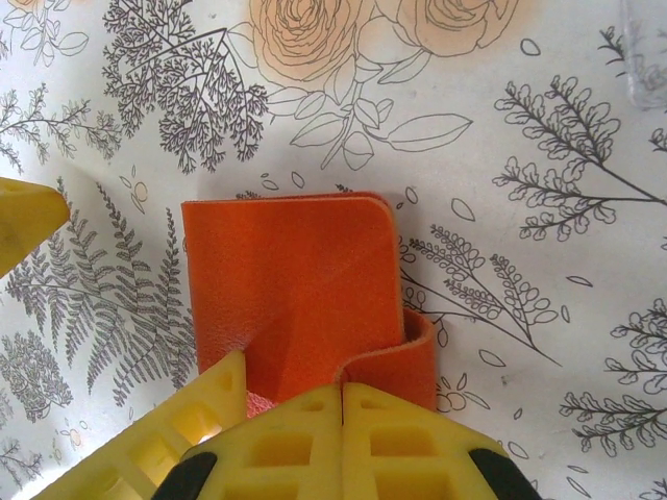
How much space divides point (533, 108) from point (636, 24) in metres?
0.022

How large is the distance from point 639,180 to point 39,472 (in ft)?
1.038

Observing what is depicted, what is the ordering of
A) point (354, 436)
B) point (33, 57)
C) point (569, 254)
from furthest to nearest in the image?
point (33, 57), point (569, 254), point (354, 436)

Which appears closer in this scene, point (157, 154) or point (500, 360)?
point (500, 360)

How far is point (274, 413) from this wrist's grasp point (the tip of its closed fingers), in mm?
22

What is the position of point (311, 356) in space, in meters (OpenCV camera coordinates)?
(-0.007, 0.030, 0.112)

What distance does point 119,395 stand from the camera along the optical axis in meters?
0.182

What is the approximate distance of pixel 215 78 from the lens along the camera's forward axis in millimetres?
128

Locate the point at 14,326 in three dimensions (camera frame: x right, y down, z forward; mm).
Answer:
(-180, 43, 224)

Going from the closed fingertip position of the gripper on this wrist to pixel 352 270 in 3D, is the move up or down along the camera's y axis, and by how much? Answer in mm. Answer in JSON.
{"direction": "up", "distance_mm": 30}

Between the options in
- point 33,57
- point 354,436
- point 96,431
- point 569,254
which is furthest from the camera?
point 96,431

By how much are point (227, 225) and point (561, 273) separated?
0.288 feet

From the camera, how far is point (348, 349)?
10.6cm

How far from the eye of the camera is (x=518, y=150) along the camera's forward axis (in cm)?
8.9

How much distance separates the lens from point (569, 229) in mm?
87

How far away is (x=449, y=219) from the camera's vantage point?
0.099 meters

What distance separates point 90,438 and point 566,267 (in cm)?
22.6

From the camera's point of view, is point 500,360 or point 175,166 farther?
point 175,166

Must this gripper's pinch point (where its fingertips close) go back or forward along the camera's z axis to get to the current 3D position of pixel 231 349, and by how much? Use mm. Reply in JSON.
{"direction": "forward", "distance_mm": 35}

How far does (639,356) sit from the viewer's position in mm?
84

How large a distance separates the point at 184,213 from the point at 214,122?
0.031 m

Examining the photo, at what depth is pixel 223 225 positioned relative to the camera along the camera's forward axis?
120 millimetres

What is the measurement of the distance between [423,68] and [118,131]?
0.394 ft

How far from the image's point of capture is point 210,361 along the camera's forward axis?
13.5cm

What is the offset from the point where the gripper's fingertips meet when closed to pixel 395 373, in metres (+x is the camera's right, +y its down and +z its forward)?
(0.013, -0.007, 0.002)

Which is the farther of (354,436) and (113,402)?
(113,402)

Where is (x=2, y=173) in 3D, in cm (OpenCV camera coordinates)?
(-17.0, -3.9, 20.5)
